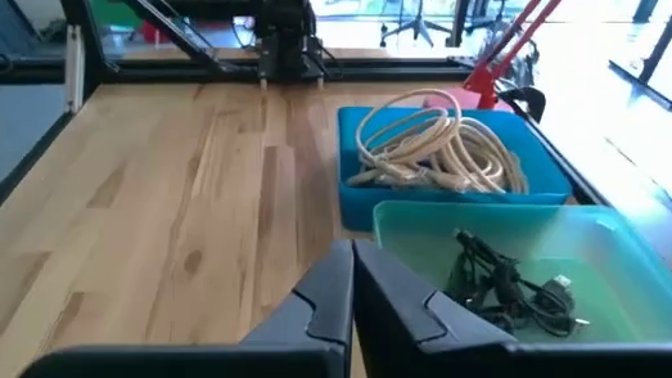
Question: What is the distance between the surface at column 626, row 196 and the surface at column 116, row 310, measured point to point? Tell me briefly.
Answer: It's about 2295mm.

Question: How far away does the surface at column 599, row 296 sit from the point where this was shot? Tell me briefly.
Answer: That's 426mm.

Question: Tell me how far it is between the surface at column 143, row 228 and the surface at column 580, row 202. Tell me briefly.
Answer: Estimated: 534mm.

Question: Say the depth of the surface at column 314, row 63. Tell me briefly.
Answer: The depth is 781mm.

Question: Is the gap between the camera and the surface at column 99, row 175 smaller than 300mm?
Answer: no

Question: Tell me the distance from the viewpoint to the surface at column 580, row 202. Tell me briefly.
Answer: It's 535mm away.

